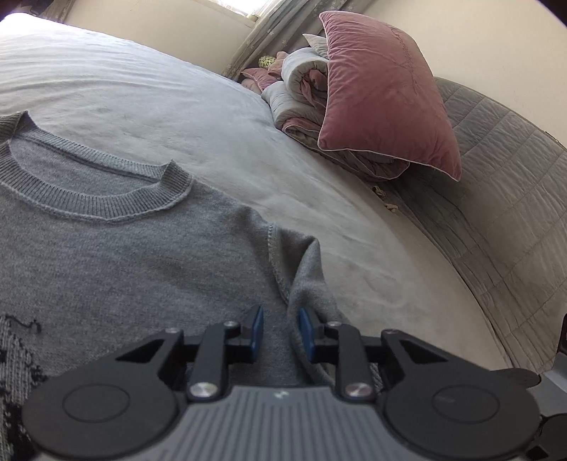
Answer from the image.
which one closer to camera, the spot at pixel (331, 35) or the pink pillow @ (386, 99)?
It looks like the pink pillow @ (386, 99) is nearer.

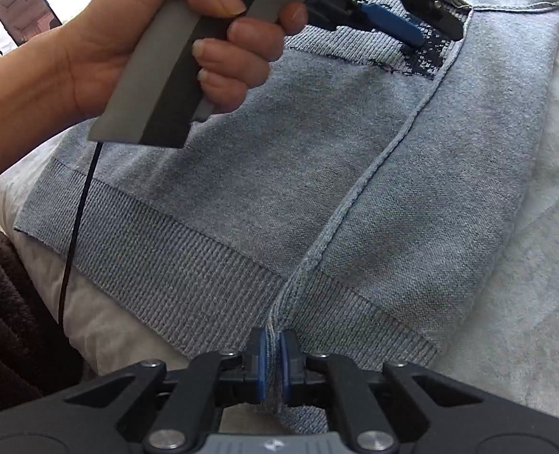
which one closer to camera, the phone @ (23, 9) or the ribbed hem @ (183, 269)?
It looks like the ribbed hem is nearer.

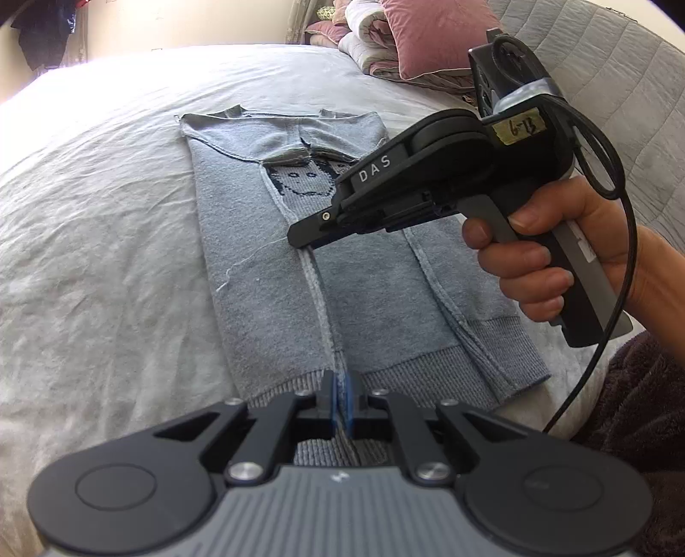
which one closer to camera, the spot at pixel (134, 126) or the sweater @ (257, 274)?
It looks like the sweater @ (257, 274) is nearer.

